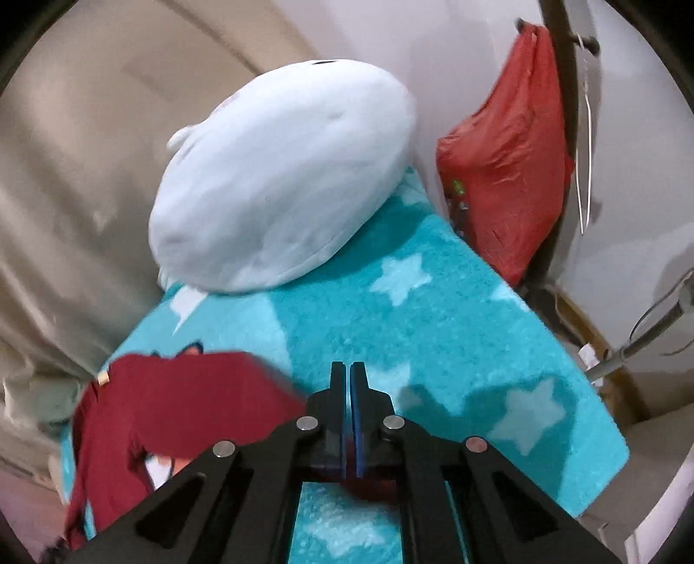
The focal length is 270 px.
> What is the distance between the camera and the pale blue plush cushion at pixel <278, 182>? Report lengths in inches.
I'd say 8.3 inches.
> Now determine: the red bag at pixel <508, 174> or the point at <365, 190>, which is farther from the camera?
Probably the red bag at pixel <508, 174>.
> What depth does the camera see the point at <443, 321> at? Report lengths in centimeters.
Roughly 20.4 centimeters from the viewpoint.
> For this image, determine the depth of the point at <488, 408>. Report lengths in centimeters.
Roughly 15.8 centimeters.
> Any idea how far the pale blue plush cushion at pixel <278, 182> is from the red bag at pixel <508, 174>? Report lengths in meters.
The distance is about 0.298 meters.
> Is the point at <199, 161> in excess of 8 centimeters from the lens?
yes
